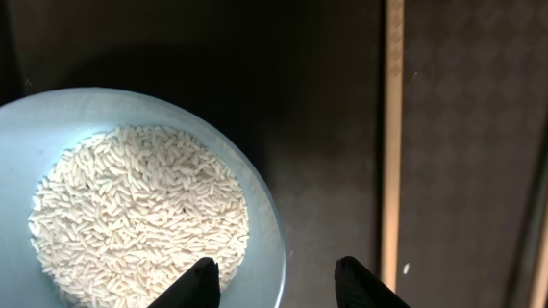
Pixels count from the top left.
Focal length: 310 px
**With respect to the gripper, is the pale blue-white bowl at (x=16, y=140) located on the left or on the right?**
left

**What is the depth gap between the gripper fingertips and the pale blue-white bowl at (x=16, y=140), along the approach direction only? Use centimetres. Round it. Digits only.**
3

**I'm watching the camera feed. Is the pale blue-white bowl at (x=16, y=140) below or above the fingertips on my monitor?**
above

